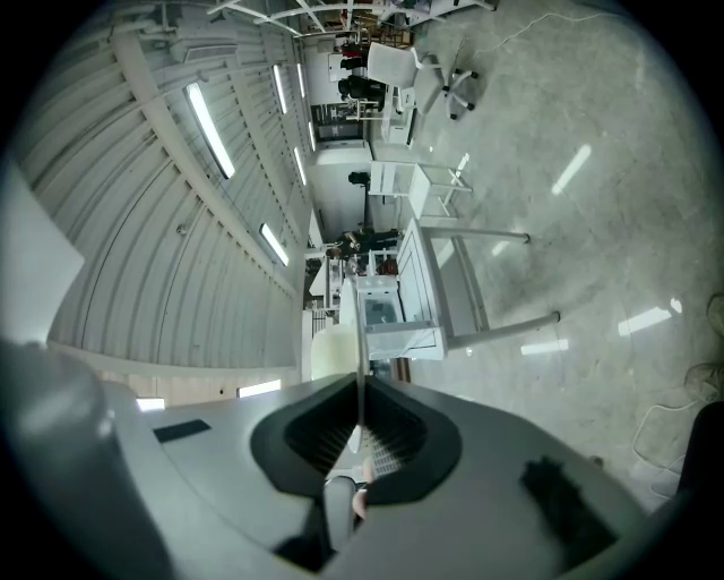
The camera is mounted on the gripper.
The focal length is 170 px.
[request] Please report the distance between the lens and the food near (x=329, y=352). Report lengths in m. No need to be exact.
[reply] roughly 0.13 m
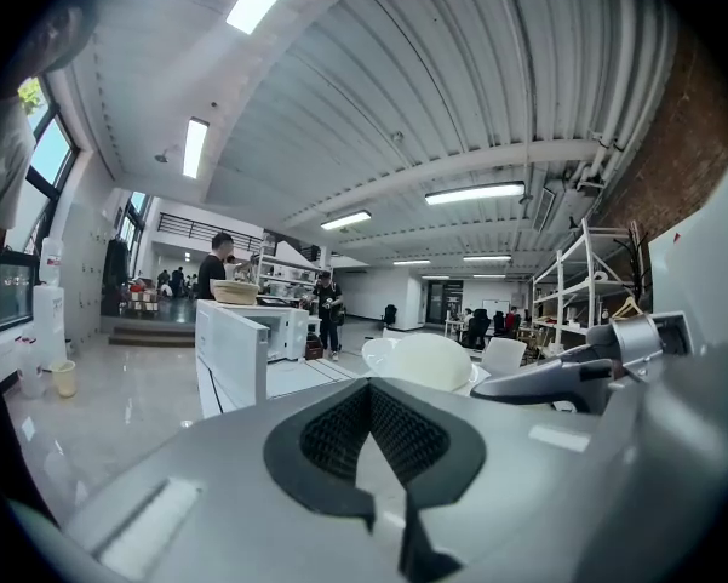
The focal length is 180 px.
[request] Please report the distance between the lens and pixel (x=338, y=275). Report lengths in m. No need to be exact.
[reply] roughly 6.35 m
